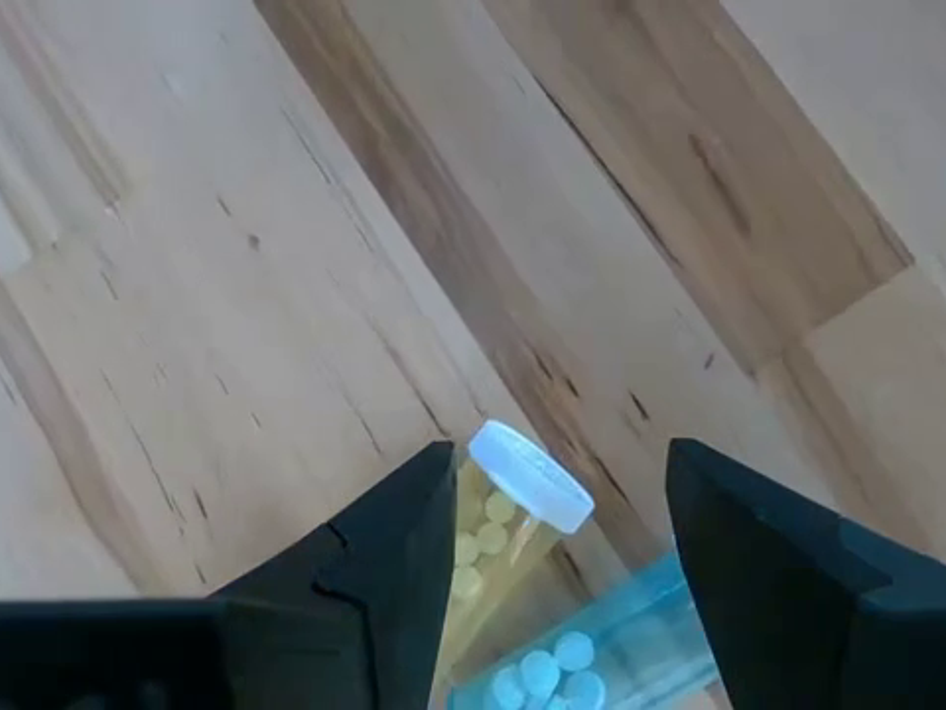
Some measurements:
Is the offset between the yellow bottle @ [497, 523] and the gripper's pointing line at most 20 mm?

no

Would the gripper's fingertips need to travel more than 60 mm in a straight line to reach the teal-blue bottle @ [588, 647]?

no

